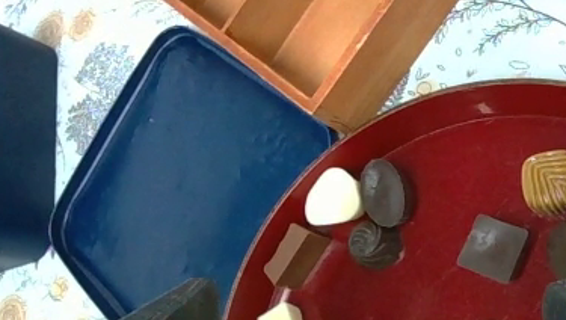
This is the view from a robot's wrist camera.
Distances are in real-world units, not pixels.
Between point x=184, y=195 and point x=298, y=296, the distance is 11.8 cm.
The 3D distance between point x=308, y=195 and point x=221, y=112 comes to 10.7 cm.
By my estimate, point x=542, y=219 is 30.0 cm from the camera.
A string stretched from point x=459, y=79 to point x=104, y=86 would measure 28.9 cm.
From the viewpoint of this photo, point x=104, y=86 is 52.7 cm away.
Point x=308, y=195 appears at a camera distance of 36.5 cm.
